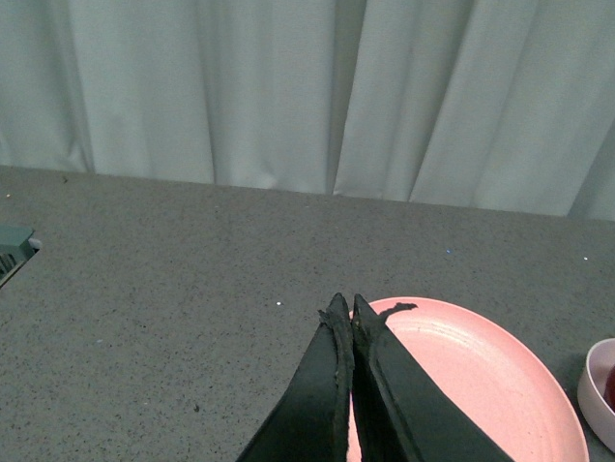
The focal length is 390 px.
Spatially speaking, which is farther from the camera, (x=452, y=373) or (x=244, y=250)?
(x=244, y=250)

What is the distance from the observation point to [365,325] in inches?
3.29

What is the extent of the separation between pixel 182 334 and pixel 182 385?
0.197ft

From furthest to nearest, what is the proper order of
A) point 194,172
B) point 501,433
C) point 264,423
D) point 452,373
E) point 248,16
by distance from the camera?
point 194,172
point 248,16
point 452,373
point 501,433
point 264,423

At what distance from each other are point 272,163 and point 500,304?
1.272ft

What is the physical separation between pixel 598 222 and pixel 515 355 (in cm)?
41.0

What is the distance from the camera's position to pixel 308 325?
1.371ft

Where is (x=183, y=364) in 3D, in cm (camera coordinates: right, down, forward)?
(-12.0, 12.9, 37.0)

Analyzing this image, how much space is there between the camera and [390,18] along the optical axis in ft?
1.60

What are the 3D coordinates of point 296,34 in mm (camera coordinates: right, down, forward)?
(-15, -259, 511)

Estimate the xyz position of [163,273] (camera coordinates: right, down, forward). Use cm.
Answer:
(-17.6, 5.2, 47.0)

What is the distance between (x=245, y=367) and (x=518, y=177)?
511 mm

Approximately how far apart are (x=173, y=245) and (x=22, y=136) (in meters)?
0.36

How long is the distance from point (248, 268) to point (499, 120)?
0.42 metres

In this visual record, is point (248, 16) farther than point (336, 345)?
Yes

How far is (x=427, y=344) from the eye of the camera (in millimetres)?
397

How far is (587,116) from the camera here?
1.799 feet

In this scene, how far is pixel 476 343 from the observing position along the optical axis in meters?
0.40

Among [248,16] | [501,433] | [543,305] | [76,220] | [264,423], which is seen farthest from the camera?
[76,220]

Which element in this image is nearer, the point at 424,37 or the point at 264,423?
the point at 264,423

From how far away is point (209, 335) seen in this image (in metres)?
0.40

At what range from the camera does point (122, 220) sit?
1.818 ft

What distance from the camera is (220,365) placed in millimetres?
371
